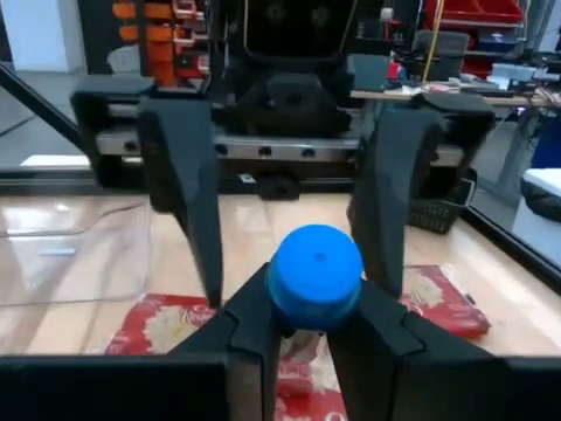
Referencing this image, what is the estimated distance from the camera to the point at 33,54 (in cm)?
434.1

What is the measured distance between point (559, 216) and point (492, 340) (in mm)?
1352

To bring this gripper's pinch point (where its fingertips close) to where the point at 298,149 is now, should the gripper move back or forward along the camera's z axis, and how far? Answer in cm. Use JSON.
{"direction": "forward", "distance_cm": 6.6}

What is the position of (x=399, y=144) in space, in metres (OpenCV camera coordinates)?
(0.049, -0.027, 0.159)

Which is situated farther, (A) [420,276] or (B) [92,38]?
(B) [92,38]

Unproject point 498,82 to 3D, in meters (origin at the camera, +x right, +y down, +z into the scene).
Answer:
(1.467, -0.862, 2.586)

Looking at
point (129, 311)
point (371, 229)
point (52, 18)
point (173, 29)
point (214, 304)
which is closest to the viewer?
point (214, 304)

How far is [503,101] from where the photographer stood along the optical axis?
7.541 feet

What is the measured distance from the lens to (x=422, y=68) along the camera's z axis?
2.56 meters

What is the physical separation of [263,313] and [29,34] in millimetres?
5489

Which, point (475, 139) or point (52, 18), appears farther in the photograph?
point (52, 18)

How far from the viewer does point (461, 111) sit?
0.545 feet

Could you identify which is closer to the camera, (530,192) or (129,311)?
(129,311)

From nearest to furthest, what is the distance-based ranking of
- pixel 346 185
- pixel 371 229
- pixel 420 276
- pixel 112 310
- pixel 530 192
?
pixel 371 229
pixel 112 310
pixel 420 276
pixel 346 185
pixel 530 192

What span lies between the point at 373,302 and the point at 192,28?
2.49 metres

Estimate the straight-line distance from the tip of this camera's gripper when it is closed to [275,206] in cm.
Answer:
47.3

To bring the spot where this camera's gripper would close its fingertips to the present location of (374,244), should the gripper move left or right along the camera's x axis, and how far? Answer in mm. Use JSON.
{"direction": "right", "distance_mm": 29}

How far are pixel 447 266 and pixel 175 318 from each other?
12.94 inches

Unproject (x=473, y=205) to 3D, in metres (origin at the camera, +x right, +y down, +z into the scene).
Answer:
(0.295, -0.008, 0.585)

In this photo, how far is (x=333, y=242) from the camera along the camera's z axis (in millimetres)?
80

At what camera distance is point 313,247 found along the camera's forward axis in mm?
79

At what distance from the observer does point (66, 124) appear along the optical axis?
1.716 ft

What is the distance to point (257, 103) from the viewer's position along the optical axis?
17.2cm

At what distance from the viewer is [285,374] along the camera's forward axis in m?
0.28

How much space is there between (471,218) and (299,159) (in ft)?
1.57

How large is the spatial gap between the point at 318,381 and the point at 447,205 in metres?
0.33

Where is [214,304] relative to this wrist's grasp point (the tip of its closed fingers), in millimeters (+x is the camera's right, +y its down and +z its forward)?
(-28, 12, 15)
